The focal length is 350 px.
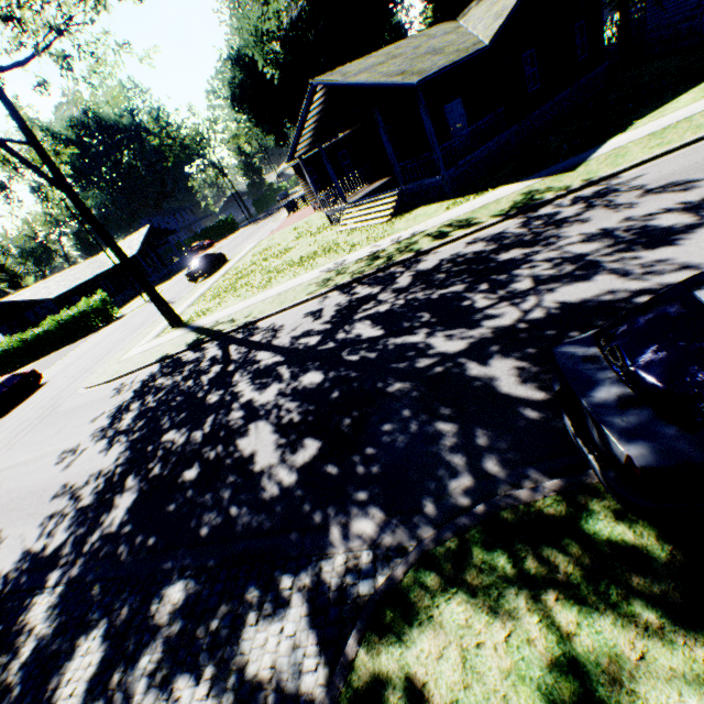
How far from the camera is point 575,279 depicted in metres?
6.59

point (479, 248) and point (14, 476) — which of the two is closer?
point (479, 248)

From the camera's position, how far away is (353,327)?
923 centimetres

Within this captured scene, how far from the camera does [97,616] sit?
509cm

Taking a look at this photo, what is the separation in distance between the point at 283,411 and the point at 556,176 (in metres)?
11.3

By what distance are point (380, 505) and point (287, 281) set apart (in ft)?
43.0

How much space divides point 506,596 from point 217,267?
33323 mm

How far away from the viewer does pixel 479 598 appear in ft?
10.5

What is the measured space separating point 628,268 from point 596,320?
155 centimetres

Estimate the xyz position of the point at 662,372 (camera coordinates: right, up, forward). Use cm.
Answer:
(249, -16, 283)

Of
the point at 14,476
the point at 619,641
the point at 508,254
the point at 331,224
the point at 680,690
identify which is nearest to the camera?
the point at 680,690

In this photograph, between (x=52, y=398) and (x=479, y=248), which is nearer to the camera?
(x=479, y=248)

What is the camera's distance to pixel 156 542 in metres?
5.84

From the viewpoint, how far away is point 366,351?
7.88 meters

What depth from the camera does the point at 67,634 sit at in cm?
505

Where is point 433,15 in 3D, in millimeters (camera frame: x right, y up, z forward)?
(8119, 33295, 34875)

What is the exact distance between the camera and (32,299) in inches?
1524

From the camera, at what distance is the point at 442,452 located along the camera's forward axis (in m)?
4.76

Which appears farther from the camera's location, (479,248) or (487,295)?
(479,248)

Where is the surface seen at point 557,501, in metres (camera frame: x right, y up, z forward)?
(2.08, -1.51, 3.56)

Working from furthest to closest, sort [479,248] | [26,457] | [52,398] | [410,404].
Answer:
[52,398] > [26,457] > [479,248] > [410,404]

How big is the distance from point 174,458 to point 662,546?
8.23 m

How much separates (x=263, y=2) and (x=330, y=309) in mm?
33041
